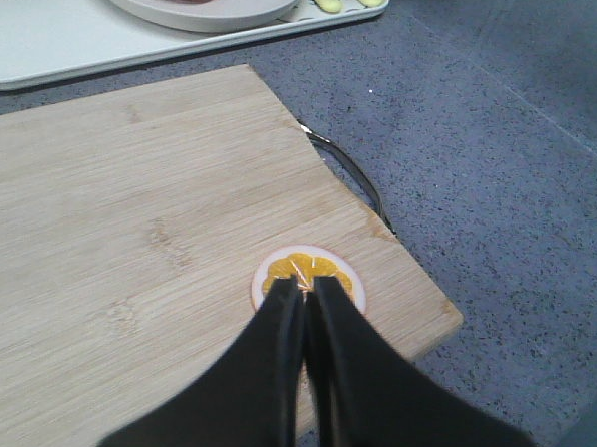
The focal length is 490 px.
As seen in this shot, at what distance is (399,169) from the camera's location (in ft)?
1.133

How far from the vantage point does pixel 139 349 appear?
226mm

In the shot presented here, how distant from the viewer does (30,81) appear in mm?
330

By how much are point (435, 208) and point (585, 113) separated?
0.665 feet

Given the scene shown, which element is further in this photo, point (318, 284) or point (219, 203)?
point (219, 203)

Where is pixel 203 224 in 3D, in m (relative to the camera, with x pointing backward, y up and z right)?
(-0.272, 0.000, -0.053)

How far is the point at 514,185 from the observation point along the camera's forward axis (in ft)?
1.156

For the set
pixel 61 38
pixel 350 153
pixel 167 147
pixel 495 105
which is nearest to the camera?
pixel 167 147

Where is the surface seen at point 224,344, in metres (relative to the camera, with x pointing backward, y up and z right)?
(-0.233, -0.056, -0.034)

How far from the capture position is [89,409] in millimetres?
209

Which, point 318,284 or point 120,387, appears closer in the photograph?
point 318,284

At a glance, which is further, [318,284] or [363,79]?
[363,79]

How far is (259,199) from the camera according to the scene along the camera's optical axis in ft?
0.946

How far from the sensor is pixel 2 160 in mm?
278

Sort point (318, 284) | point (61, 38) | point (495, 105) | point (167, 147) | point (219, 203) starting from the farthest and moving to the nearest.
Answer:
point (495, 105)
point (61, 38)
point (167, 147)
point (219, 203)
point (318, 284)

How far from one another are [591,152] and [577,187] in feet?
0.165

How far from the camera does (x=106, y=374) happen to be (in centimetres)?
21.8

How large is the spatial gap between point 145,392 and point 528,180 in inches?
11.45

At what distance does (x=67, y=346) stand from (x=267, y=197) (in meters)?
0.127

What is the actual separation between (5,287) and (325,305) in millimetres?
191

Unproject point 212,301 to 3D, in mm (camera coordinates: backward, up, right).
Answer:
(-245, -38, -42)

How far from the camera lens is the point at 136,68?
0.369 metres

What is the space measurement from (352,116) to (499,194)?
121mm
